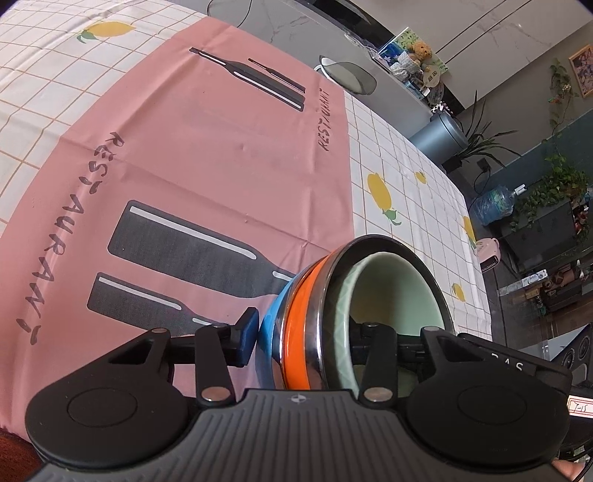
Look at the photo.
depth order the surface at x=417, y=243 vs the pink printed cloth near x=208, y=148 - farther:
the surface at x=417, y=243
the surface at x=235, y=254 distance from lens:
20 cm
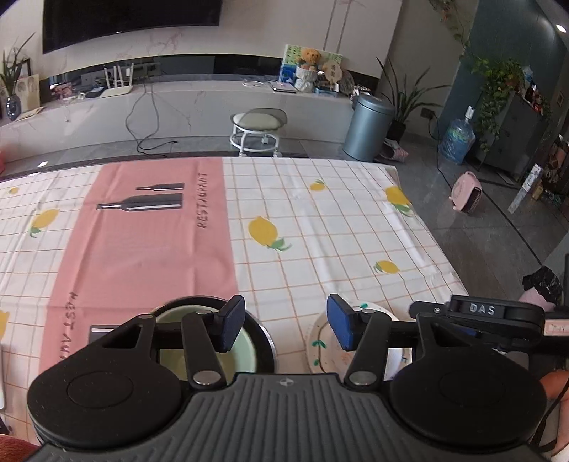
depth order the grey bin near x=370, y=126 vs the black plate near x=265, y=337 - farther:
the grey bin
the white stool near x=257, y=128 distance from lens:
122 cm
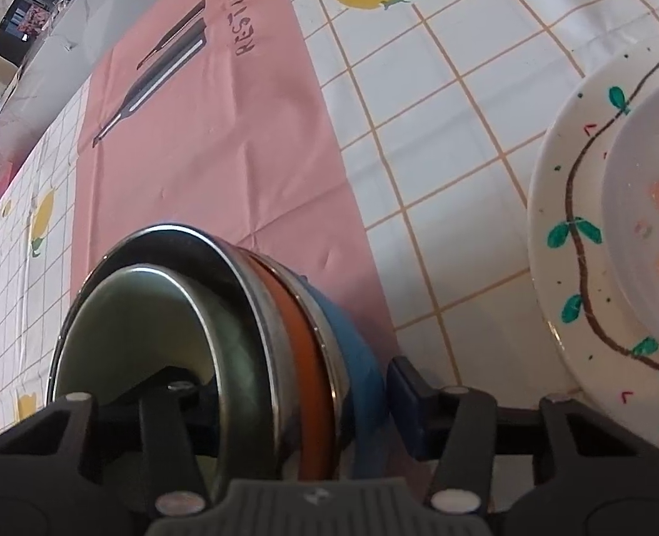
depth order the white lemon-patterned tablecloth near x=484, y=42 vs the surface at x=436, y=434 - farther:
the white lemon-patterned tablecloth near x=484, y=42
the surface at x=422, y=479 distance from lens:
15 cm
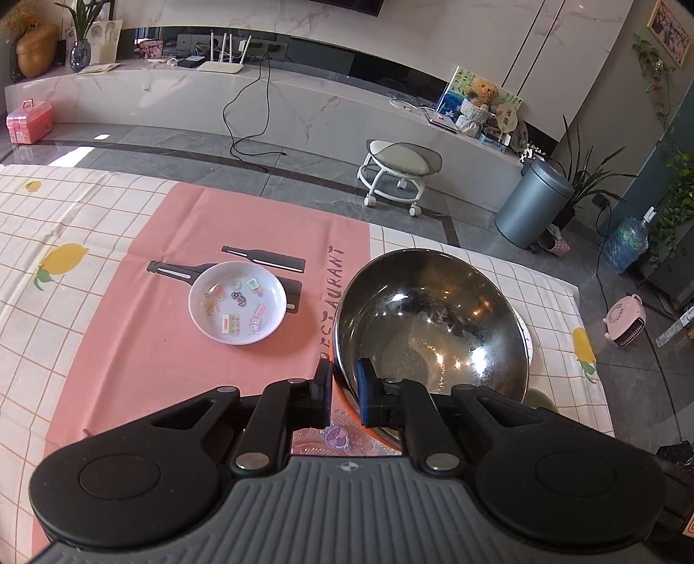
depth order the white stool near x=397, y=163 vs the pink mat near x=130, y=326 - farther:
the white stool
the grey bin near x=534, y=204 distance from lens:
122 cm
